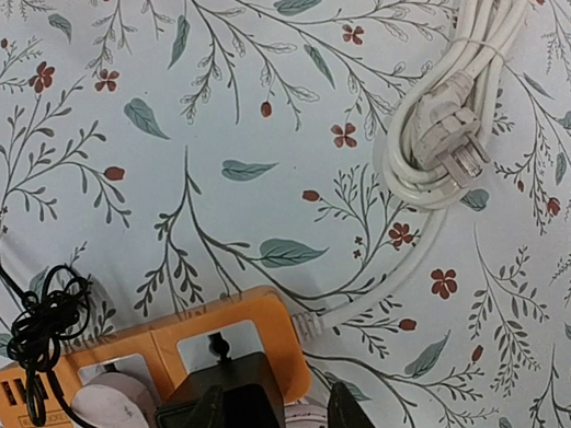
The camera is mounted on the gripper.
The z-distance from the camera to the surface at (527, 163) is 19 centimeters.
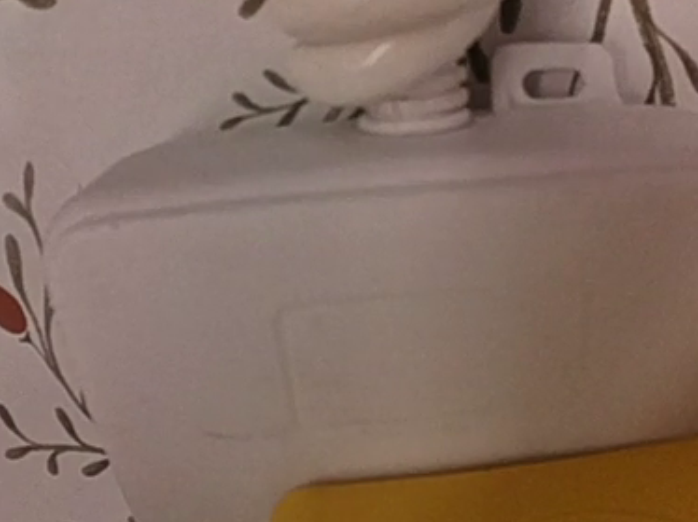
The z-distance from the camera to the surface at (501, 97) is 8 centimeters.
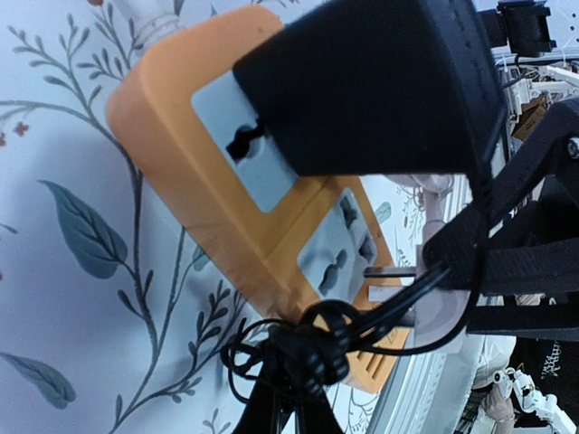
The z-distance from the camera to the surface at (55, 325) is 6 centimeters.
